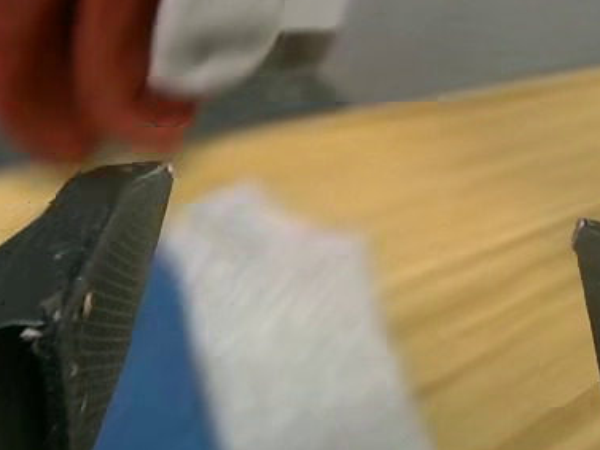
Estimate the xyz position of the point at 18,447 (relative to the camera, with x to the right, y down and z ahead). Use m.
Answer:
(-0.030, 0.024, 0.069)

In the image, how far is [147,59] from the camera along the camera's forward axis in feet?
0.654

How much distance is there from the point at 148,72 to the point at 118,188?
5.06 inches

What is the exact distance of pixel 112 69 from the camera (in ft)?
0.643

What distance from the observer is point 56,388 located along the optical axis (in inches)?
2.59

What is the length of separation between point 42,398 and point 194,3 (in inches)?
5.43

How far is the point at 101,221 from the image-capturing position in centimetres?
7.5

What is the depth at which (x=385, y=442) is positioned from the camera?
0.255 meters

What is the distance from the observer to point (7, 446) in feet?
0.224

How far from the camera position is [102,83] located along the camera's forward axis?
0.652 ft

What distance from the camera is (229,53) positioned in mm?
195

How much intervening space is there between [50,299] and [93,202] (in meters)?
0.017

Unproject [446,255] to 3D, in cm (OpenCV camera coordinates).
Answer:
(7.4, 1.5, 31.5)

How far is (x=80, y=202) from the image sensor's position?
78 millimetres

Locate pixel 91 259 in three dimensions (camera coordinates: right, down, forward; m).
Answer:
(-0.023, 0.004, 0.070)
